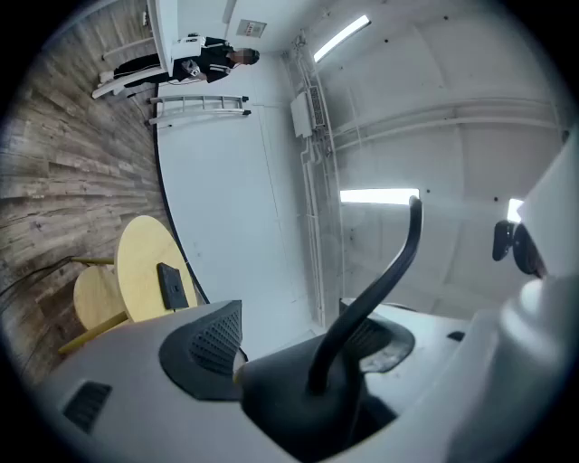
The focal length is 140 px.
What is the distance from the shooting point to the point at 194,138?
6.756 ft

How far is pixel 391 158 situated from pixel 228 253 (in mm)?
3741

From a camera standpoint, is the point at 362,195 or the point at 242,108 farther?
the point at 242,108

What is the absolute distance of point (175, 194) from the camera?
6.968 feet

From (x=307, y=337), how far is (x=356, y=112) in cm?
618.6

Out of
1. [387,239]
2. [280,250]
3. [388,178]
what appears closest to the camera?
[388,178]

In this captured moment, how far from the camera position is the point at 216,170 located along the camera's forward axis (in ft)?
7.900

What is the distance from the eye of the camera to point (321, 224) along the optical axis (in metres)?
3.211

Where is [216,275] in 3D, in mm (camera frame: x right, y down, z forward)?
(-1663, 1007, 2769)

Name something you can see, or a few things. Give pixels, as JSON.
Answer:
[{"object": "kettle", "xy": [298, 398]}]

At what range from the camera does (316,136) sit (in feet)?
8.564

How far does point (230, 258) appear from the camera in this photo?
2.859m

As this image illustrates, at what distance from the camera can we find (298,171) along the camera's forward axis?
324.4 cm

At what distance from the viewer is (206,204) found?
2.450 meters

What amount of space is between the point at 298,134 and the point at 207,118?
2.003m

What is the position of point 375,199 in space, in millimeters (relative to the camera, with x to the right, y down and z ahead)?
(1204, -444, 1730)

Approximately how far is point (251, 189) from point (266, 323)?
3751mm

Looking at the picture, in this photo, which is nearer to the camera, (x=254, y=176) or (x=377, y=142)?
(x=377, y=142)
